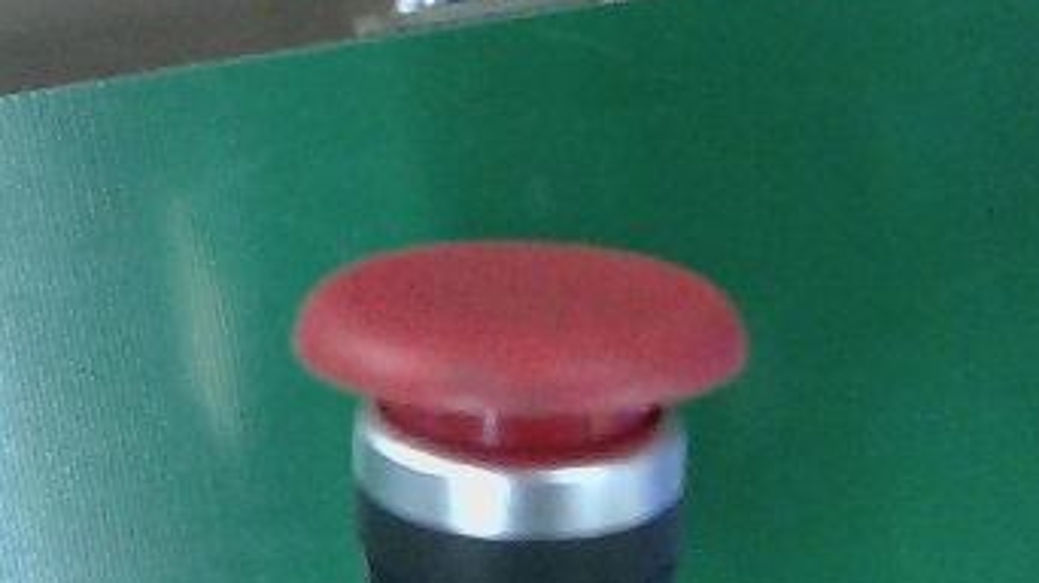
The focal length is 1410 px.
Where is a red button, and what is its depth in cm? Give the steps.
Pixel: (517, 350)
Endpoints: (299, 353), (742, 353)
Span in the image = 742 - 299 = 443 px
Actual span ≈ 4.4 cm
Depth = focal length × actual span / span in the image = 1410 × 4.4 / 443 = 14.0 cm
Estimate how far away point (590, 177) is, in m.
0.194
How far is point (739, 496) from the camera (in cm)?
19.9
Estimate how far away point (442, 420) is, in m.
0.133
